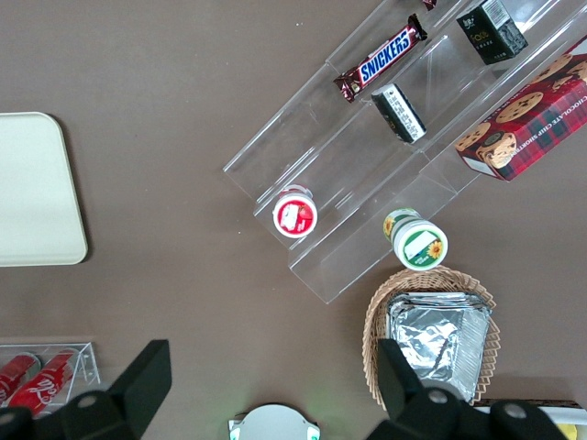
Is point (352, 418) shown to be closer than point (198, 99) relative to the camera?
No

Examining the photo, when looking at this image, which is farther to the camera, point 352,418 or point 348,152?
point 352,418

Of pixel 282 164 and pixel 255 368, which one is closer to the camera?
pixel 282 164

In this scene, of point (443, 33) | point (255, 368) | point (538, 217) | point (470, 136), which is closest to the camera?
point (470, 136)

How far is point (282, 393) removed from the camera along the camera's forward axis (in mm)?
711

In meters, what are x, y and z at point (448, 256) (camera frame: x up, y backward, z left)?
(-0.067, -0.628, -0.256)

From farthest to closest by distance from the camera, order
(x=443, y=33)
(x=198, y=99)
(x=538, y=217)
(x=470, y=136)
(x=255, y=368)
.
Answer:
(x=255, y=368), (x=538, y=217), (x=198, y=99), (x=443, y=33), (x=470, y=136)

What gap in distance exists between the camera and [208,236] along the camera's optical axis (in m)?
0.62

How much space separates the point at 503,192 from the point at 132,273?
0.64 m

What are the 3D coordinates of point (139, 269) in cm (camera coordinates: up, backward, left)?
(-9.1, -63.8, 27.8)

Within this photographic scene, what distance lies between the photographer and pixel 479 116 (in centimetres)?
52.1

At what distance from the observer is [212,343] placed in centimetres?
67.9

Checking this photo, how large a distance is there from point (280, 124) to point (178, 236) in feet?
0.84

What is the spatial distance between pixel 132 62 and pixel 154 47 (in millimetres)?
41

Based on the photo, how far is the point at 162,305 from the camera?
65.8cm

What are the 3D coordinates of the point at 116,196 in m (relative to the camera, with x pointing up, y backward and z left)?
(0.034, -0.602, 0.301)

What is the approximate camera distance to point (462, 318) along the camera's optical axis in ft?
1.97

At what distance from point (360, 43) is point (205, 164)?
0.30 meters

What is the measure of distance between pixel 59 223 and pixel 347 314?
51.6 centimetres

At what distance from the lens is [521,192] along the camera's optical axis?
1.958 feet

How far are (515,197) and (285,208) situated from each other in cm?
41.2

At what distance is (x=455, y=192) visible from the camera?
1.547ft

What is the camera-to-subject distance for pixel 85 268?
63.7cm
